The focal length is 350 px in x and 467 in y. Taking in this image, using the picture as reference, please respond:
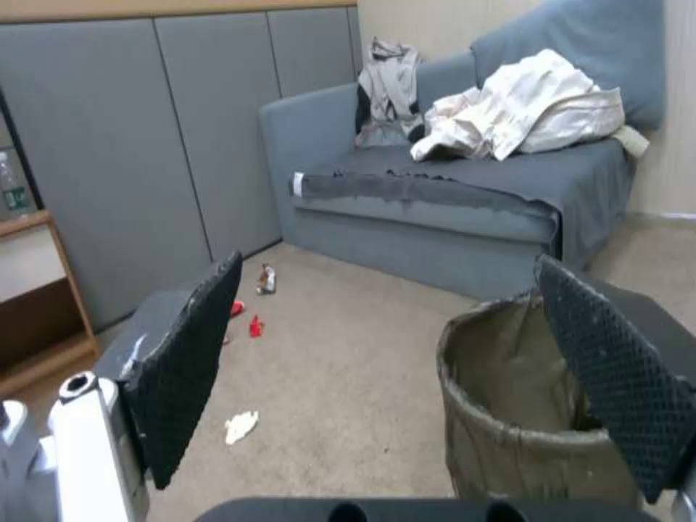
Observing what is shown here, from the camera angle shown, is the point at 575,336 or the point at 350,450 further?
the point at 350,450

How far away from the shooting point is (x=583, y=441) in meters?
0.340

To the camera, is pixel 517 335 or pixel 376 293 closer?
pixel 517 335

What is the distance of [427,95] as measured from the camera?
1694 millimetres

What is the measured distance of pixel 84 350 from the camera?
124.4cm

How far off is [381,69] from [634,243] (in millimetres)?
1239

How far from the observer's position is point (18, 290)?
111.1cm

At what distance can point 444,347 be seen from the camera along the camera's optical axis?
498 mm

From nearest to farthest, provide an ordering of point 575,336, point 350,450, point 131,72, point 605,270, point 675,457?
point 675,457, point 575,336, point 350,450, point 605,270, point 131,72

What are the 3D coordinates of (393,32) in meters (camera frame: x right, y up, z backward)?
(0.240, 0.979, -1.967)

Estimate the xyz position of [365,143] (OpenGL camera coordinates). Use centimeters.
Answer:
(8.4, 49.4, -188.2)

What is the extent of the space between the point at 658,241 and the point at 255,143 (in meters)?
1.716

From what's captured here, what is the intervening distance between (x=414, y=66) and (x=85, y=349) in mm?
1630

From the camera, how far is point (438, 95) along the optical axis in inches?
64.95

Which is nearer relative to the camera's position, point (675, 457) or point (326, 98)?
point (675, 457)

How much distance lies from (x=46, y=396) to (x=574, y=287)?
1531 mm

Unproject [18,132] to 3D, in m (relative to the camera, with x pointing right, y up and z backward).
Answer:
(-1.216, 0.378, -1.295)

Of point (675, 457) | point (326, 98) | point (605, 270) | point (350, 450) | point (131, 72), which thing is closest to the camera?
point (675, 457)

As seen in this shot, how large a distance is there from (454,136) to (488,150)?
11.3 cm

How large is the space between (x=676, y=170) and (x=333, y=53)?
65.07 inches

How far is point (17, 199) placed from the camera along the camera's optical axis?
126.0 cm

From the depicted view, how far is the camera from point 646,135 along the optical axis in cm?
128.9

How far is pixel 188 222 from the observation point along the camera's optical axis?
1718mm
